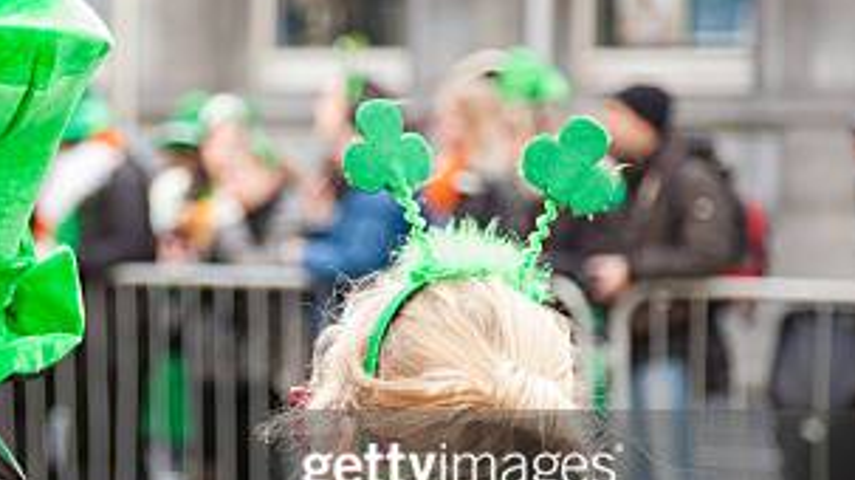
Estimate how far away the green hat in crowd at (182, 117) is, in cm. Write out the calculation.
Endpoints: (190, 91), (190, 150)
Actual size ~ 24.6 cm
Size in pixels = 150 - 91 = 59 px
Focal length ~ 2760 px
Distance = focal length * actual size / size in pixels = 2760 * 24.6 / 59 = 1150.8 cm
